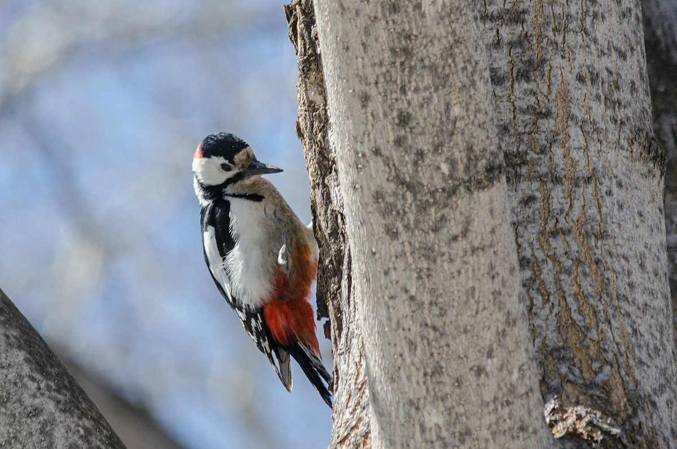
The woodpecker — depth? Use centimetres.
80.0 cm.
How far is the point at (x=591, y=221) from me, looking through this camera? Use centimetres.
50.4 cm.
what is distance of the point at (x=400, y=132) to the camera
Use centimetres.
43.6 cm.
Quick one: depth of the point at (x=658, y=268)? Use centimetres.
51.7 cm.
I need to know: is the point at (x=400, y=364) over 30 cm from the camera? True or false?
True.
